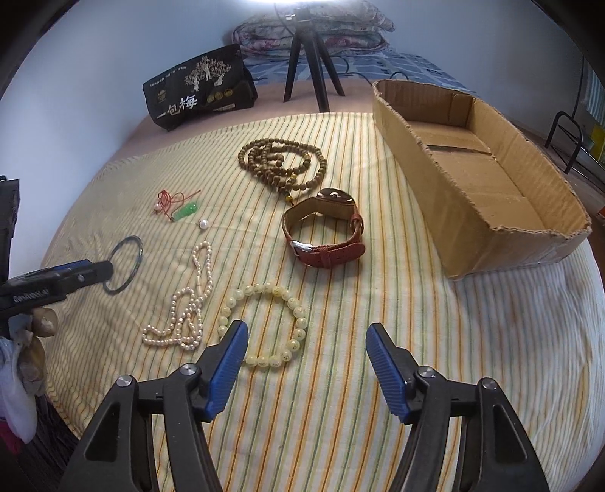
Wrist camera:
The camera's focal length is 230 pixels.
Question: If the cardboard box near (x=496, y=205) stays put, which way does the striped cloth near (x=314, y=424) go to reach it, right or left?
Answer: right

Question: Compared with the cardboard box near (x=496, y=205), is the dark snack bag near (x=215, y=81) down or up in the picture?
Answer: up

Question: If the cardboard box near (x=496, y=205) were picked up and set down at the red-strap watch near (x=331, y=202), which way would it have moved across the image: left or right?
Answer: left

Question: Compared with the cardboard box near (x=496, y=205), is the dark snack bag near (x=215, y=81) further right or left in the photo?
Answer: left

